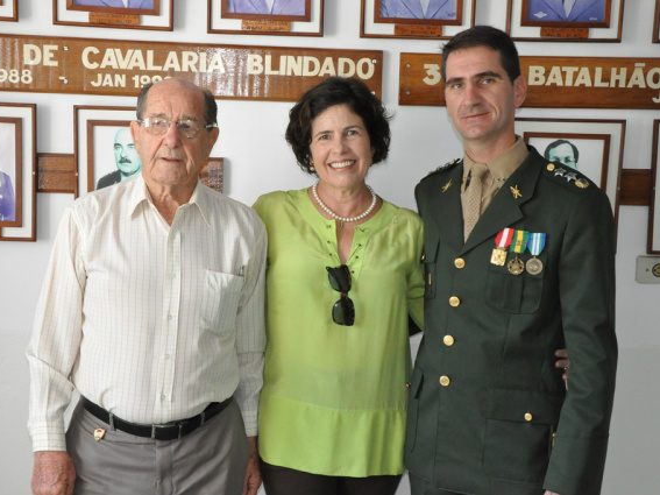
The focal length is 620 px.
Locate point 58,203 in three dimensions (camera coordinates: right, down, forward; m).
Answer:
(-0.95, -0.16, 2.16)

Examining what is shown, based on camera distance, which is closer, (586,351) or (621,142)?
(586,351)

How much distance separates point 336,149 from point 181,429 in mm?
810

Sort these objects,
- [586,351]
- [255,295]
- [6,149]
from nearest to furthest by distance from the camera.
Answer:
[586,351], [255,295], [6,149]

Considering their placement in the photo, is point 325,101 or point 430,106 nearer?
point 325,101

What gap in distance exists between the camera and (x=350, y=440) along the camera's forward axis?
5.23 feet

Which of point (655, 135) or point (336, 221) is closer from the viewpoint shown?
point (336, 221)

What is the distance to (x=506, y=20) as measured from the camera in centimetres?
218

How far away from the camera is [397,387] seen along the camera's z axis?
1650 millimetres

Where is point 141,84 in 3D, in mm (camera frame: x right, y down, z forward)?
(-650, -562, 2130)

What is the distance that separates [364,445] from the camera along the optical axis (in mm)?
1585

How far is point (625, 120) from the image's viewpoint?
7.27ft

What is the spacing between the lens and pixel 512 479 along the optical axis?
4.77 ft

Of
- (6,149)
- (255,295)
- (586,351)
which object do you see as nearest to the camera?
(586,351)

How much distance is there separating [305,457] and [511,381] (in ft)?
1.83

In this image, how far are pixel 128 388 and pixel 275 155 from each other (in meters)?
1.05

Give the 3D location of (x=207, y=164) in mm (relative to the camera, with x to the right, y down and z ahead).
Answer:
(-428, -289, 2168)

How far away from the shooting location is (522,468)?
1.45m

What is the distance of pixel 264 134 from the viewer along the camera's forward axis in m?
2.20

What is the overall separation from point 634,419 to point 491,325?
1224mm

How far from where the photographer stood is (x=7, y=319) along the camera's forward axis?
2169 mm

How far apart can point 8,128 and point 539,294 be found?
179cm

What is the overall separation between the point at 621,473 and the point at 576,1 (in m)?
1.72
